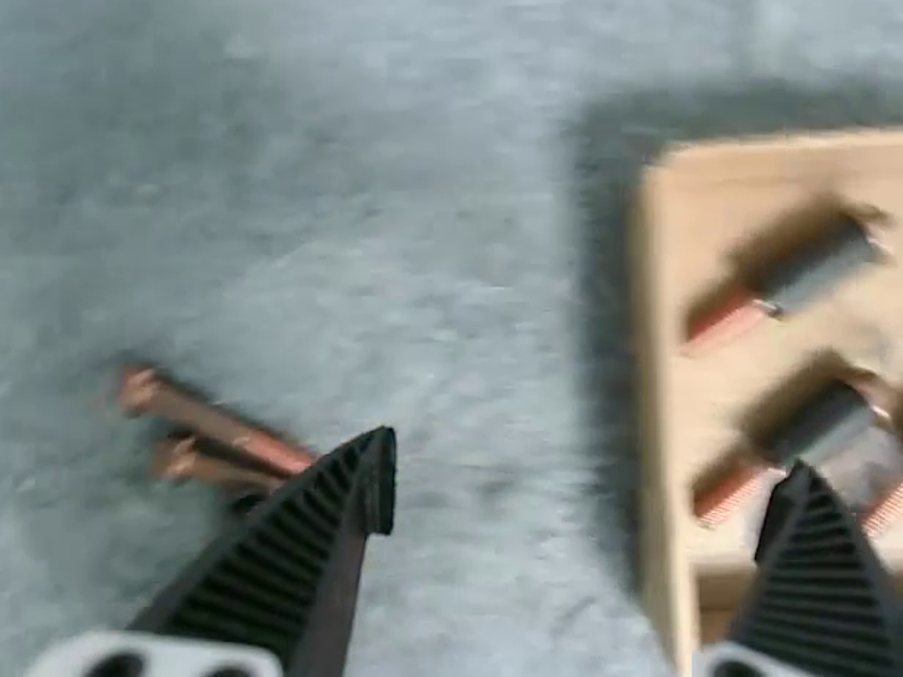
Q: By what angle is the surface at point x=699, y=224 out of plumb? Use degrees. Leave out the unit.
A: 89
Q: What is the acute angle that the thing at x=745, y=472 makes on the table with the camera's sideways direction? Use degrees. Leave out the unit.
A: 47
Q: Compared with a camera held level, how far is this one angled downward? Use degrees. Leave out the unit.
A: 83
